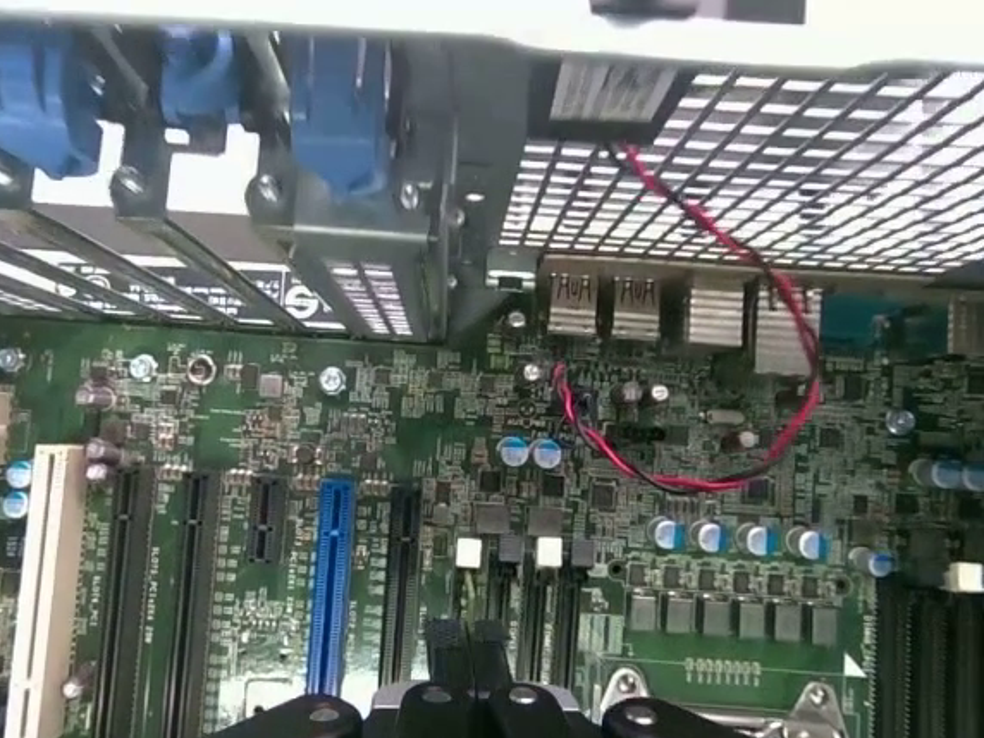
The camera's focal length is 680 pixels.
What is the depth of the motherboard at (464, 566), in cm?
19.9
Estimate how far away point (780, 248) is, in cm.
15.6
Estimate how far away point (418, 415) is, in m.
0.204
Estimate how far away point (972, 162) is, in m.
0.105
